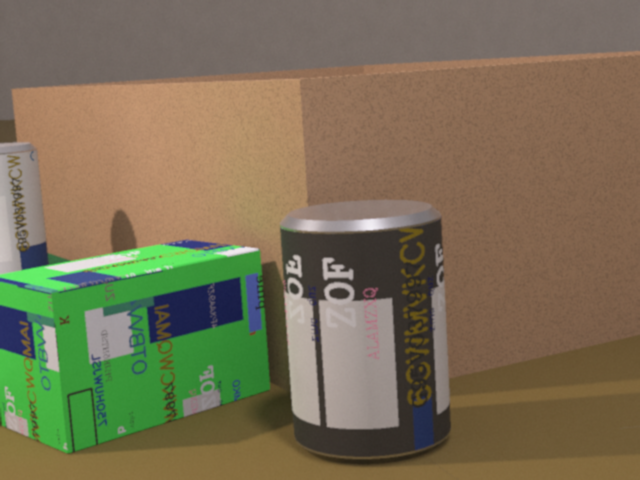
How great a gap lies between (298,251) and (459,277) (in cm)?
15.2

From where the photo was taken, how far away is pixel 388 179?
0.585m

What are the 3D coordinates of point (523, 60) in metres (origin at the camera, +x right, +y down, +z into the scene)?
(0.184, -0.162, 1.006)

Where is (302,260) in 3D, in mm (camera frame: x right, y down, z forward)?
(-8, 9, 489)

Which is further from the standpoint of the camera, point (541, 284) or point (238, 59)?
point (238, 59)

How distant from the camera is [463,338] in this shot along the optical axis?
2.036ft

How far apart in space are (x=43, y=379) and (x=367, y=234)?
0.595 feet

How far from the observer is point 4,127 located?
14.049ft

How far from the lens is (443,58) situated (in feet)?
12.641

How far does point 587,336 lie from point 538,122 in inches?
5.28

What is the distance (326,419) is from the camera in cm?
49.5

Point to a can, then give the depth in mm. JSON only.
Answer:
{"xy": [366, 329], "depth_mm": 482}

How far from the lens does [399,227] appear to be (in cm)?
47.8

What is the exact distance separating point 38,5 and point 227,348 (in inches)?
179.37

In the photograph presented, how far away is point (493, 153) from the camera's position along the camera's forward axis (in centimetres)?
61.7

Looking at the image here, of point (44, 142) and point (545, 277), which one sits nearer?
point (545, 277)

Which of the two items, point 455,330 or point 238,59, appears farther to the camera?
point 238,59

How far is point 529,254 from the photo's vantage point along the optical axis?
637 mm
